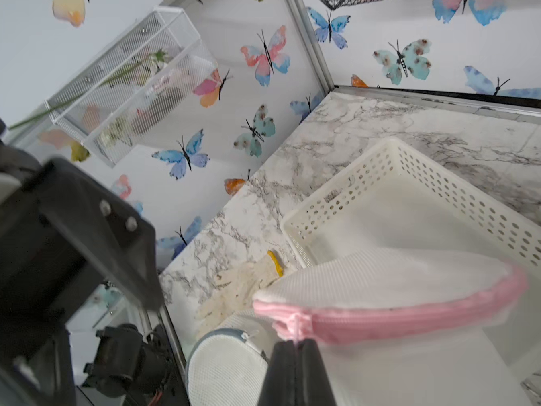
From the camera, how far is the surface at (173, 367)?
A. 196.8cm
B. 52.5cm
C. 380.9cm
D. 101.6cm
B.
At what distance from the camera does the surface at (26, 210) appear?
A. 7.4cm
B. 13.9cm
B.
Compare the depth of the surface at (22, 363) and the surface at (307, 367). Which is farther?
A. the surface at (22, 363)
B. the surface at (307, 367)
A.
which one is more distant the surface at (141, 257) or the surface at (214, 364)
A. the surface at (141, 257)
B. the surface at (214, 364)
B.
